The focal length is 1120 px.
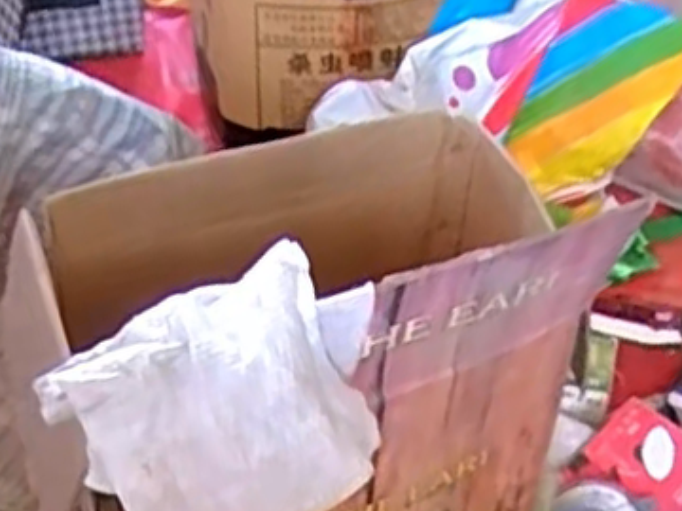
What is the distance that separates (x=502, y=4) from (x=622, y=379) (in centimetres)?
44.2

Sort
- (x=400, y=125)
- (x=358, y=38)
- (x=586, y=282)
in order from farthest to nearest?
1. (x=358, y=38)
2. (x=400, y=125)
3. (x=586, y=282)

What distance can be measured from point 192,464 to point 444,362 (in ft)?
0.603

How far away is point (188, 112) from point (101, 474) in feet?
3.443

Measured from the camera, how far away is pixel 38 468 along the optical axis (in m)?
0.709

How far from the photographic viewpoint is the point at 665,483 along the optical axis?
0.947 m

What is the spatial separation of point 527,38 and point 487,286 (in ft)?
2.365

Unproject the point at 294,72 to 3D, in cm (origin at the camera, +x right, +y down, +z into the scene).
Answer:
(-5.4, -21.0, 128.6)

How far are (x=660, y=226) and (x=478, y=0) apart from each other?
0.346 m

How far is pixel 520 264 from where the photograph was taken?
0.593m

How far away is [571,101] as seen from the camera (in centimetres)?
127.8

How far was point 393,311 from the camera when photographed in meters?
0.571

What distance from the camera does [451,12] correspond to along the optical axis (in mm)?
1244

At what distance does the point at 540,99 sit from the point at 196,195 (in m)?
0.594

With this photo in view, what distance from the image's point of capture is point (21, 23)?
4.667 feet

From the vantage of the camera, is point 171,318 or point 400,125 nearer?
point 171,318

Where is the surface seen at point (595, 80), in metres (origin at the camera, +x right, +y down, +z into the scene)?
(0.282, -0.195, 1.266)

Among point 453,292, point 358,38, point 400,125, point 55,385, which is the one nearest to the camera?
point 55,385

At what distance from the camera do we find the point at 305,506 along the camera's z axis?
0.500 metres

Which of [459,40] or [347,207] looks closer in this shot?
[347,207]

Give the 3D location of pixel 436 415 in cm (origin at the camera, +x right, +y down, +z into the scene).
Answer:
(5.6, 9.5, 67.1)

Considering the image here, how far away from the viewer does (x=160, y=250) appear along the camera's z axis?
0.824m

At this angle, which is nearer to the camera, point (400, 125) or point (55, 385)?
point (55, 385)
